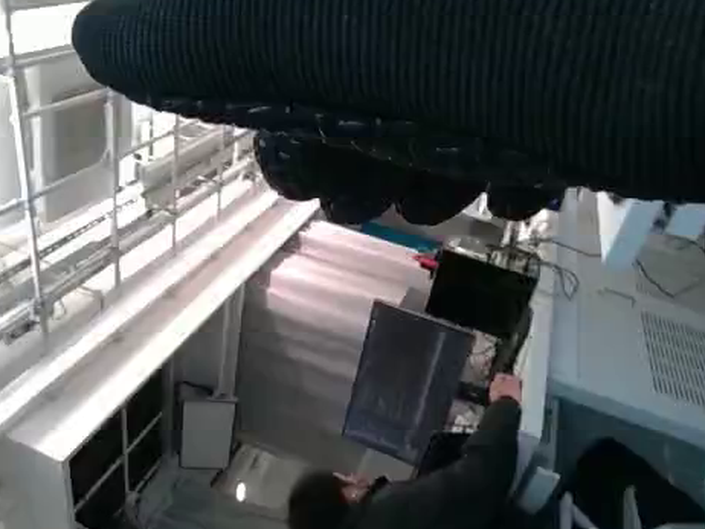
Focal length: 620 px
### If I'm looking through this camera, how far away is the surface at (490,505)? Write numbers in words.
one hundred seventeen centimetres

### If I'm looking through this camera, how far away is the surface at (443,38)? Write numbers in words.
six centimetres

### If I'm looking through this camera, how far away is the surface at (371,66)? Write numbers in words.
seven centimetres

